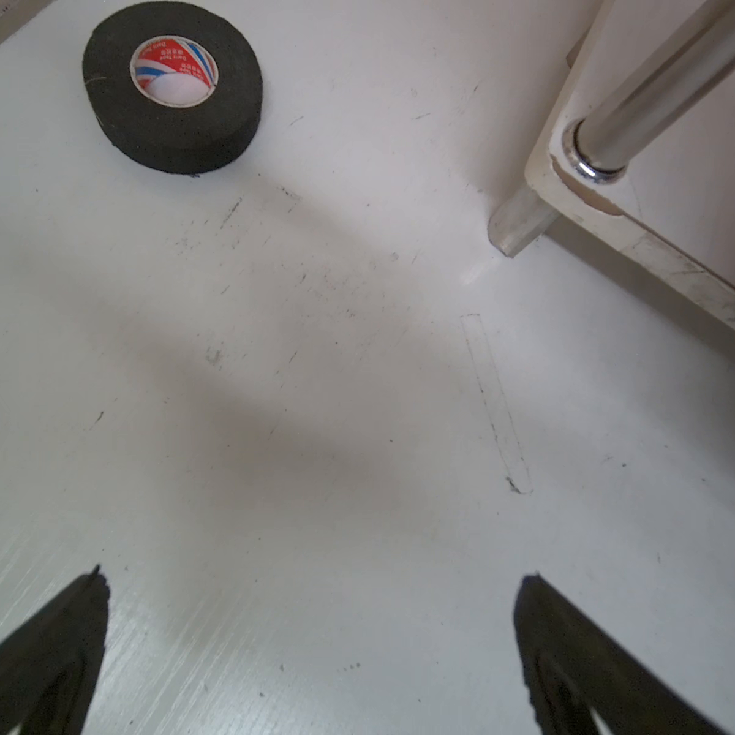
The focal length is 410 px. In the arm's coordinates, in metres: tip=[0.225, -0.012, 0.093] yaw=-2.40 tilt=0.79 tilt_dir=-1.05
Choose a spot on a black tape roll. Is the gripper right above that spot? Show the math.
Black tape roll: pixel (171, 88)
Spot straight below the gripper: (266, 552)
Offset right in the image ≈ -0.060 m
Offset up in the image ≈ 0.225 m
Image right, in the arm's axes = (cos(yaw), sin(yaw)) = (cos(-2.40), sin(-2.40)) = (-0.737, -0.675)
Image up, in the arm's axes = (-sin(yaw), cos(yaw)) = (0.675, -0.737)
Move = offset right * image right + offset up * image up = -0.060 * (-0.737, -0.675) + 0.225 * (0.675, -0.737) = (0.196, -0.125) m
Goal = tip + move = (0.225, -0.012) + (0.196, -0.125) = (0.421, -0.137) m
Length of the move = sqrt(0.196^2 + (-0.125)^2) = 0.232 m
Lined up (within 0.02 m)? 0.232 >= 0.02, so no
